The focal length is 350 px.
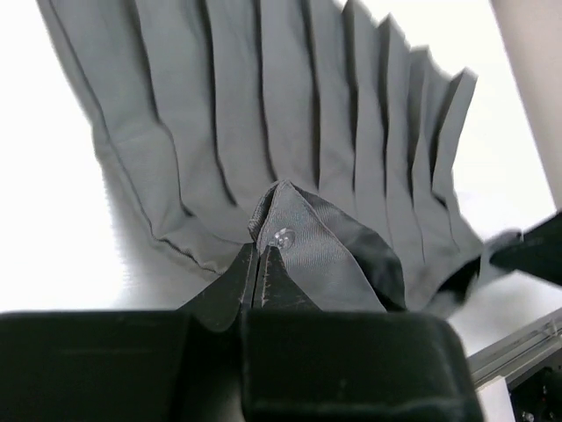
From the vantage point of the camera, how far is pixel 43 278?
0.206 metres

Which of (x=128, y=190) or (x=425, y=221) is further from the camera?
(x=425, y=221)

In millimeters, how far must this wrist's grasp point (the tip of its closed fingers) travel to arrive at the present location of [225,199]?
135

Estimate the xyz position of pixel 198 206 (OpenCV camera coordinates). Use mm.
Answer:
(-57, -6, 263)

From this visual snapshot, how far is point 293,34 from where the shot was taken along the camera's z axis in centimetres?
35.2

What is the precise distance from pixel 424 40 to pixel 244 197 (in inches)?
16.62

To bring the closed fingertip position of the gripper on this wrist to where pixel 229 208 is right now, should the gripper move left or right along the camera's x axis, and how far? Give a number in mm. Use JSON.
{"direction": "left", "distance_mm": 30}

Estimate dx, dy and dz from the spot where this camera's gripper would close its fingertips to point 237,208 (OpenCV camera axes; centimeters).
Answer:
(-2.4, -2.1, 12.9)

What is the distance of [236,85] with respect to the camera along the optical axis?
1.005ft

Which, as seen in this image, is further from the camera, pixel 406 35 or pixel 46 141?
pixel 406 35

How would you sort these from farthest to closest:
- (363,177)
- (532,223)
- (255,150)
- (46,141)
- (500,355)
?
(532,223) → (500,355) → (363,177) → (255,150) → (46,141)

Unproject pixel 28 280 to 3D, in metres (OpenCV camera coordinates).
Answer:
(-0.146, 0.039, 0.202)

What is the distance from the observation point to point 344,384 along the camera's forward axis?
0.098 feet

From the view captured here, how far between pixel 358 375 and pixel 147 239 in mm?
233

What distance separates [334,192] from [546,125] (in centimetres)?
60.0

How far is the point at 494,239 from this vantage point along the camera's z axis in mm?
338

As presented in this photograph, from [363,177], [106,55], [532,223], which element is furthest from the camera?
[532,223]

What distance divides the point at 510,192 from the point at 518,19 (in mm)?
416

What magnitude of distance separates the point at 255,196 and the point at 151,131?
0.096 m

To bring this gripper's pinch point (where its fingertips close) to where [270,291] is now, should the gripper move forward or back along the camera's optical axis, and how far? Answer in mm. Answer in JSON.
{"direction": "back", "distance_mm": 58}

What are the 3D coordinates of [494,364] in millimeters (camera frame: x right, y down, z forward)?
(280, 190, 433)

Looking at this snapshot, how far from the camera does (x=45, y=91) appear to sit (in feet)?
0.750

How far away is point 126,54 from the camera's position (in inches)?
10.31

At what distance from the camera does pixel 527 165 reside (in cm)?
60.8

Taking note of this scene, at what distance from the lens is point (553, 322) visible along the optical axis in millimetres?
538

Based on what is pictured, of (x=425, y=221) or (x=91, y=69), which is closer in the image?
(x=91, y=69)

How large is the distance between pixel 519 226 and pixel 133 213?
576 mm
